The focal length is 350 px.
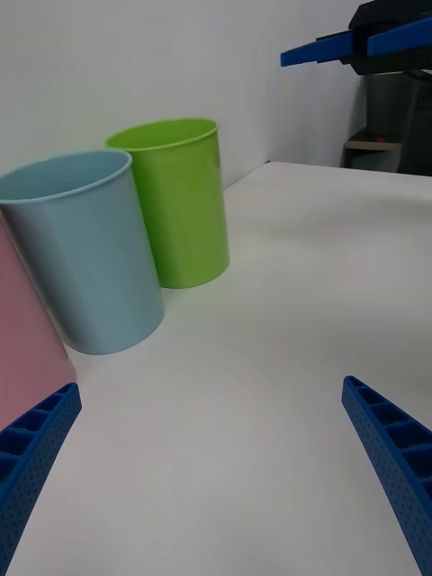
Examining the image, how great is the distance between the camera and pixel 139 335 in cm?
44.8

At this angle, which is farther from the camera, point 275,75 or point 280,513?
point 275,75

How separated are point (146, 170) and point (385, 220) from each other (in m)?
0.468

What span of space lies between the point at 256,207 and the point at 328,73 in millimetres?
709

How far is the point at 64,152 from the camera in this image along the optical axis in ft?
1.668

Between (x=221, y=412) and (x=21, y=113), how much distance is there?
1.437ft

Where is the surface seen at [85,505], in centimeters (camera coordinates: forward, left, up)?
(29.9, 11.0, -18.4)

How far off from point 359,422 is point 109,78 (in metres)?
0.584

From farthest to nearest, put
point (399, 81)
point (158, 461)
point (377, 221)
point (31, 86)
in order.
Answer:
point (399, 81), point (377, 221), point (31, 86), point (158, 461)

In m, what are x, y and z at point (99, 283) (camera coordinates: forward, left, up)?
(0.381, 0.124, 0.007)

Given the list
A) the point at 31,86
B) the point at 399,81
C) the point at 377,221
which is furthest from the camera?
the point at 399,81

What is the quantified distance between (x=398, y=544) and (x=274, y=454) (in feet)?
0.368

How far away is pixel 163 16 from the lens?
58.3 centimetres

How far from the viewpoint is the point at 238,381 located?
39.2cm

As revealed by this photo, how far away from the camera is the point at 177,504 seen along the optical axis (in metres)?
0.295

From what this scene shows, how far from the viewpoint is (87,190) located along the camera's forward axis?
0.324 m

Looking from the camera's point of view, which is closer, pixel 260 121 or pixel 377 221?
pixel 377 221

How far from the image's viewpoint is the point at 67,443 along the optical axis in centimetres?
34.6

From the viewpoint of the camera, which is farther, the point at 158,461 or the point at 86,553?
the point at 158,461

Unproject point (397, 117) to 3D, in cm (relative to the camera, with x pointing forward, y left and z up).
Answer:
(131.5, -68.5, 64.7)

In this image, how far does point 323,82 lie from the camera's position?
112.6cm

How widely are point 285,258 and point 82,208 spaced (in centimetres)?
34.8

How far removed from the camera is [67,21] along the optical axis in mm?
458
